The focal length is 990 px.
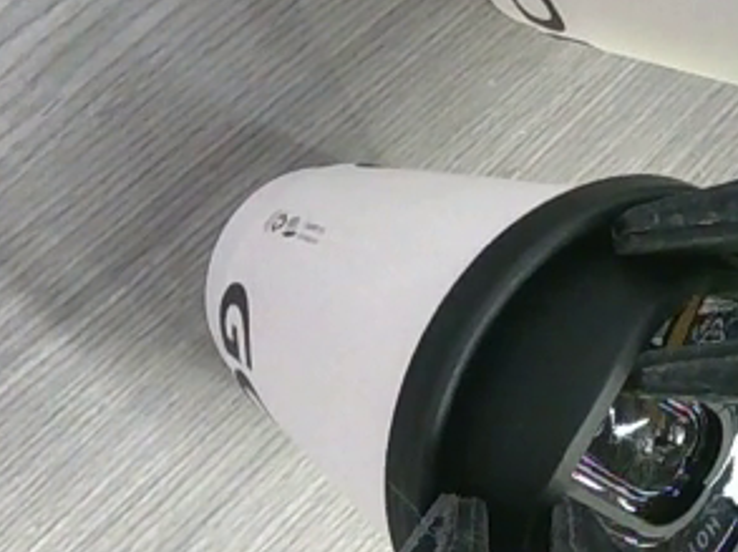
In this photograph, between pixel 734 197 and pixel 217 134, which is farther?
pixel 217 134

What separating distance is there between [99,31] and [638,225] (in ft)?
0.410

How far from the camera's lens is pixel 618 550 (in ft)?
0.356

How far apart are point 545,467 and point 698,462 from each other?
0.122 ft

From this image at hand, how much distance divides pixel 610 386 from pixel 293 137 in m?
0.129

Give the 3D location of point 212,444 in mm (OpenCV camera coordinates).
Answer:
(-38, 42, 252)

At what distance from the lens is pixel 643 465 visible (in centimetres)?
15.2

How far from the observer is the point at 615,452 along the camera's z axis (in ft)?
0.489

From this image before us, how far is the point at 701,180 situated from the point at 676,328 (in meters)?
0.201

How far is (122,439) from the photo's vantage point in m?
0.239

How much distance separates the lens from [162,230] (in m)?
0.233

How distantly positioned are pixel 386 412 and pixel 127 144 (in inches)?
4.06

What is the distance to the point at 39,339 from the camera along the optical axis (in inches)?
8.82

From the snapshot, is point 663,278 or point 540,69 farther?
point 540,69

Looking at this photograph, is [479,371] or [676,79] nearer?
[479,371]

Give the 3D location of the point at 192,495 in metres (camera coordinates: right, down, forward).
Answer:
(-0.043, 0.055, 0.252)

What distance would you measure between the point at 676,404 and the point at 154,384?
0.430 feet

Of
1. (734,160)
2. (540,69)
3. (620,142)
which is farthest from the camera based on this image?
(734,160)

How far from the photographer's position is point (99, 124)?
0.725 feet

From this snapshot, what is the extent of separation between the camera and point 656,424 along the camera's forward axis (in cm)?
15.3

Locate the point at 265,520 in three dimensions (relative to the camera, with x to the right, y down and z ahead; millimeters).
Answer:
(-27, 65, 266)

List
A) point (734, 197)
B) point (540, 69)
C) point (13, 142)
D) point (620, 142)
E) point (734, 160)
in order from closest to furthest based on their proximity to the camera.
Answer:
point (734, 197), point (13, 142), point (540, 69), point (620, 142), point (734, 160)

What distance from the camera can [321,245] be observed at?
7.38 inches
